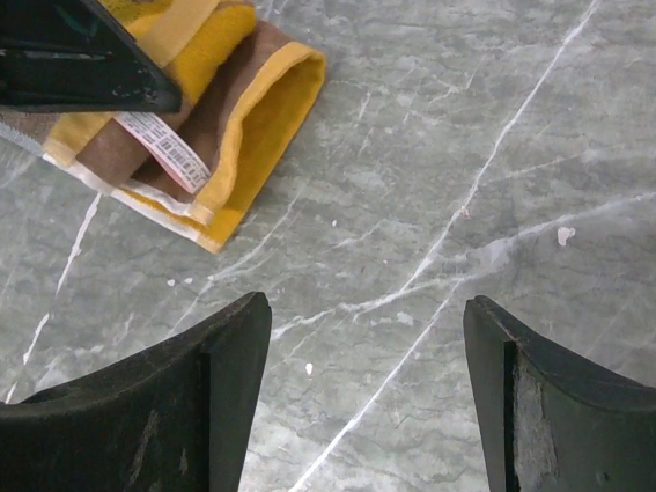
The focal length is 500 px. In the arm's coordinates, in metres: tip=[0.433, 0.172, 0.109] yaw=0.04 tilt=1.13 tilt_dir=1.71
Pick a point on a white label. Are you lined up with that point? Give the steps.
White label: pixel (149, 130)
Where the gripper would land if it went straight down: (414, 332)
Error right in the image: about -0.122 m
Error up in the image: about 0.095 m
Image right, in the arm's axes = (cos(yaw), sin(yaw)) = (cos(0.04), sin(0.04)) = (0.999, 0.040)
Image up, in the arm's axes = (-sin(yaw), cos(yaw)) = (-0.040, 0.999)
Move = error right * image right + error up * image up = -0.122 * (0.999, 0.040) + 0.095 * (-0.040, 0.999) = (-0.126, 0.090) m
New position = tip + move = (0.433, 0.172) + (-0.126, 0.090) = (0.307, 0.262) m
Distance to move = sqrt((-0.126)^2 + 0.090^2) = 0.155 m
Lined up (within 0.02 m)? 0.155 >= 0.02, so no
